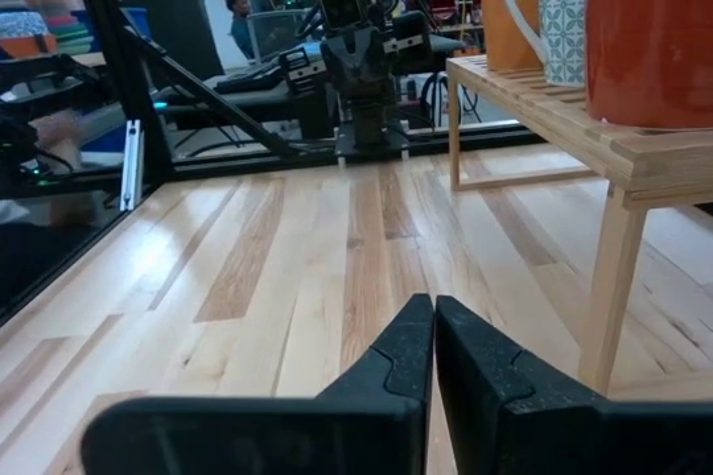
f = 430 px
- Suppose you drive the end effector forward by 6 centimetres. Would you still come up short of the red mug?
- Yes
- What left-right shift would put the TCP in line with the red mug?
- 11.5 centimetres right
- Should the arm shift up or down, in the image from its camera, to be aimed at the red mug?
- Up
